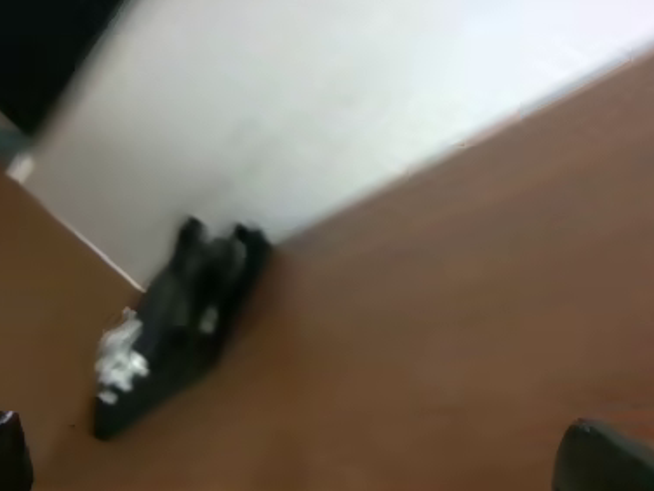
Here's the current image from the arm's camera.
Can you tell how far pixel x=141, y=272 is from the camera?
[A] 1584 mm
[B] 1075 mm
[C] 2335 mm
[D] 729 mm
B

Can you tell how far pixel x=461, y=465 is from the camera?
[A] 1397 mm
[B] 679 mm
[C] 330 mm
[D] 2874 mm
C

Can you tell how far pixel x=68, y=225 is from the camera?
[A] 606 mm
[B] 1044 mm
B

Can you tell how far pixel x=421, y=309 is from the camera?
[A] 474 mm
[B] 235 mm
A

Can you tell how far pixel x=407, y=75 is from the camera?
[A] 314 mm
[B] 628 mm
B

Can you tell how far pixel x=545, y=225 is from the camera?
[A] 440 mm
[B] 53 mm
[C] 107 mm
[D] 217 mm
A

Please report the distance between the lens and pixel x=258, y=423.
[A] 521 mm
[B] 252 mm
A

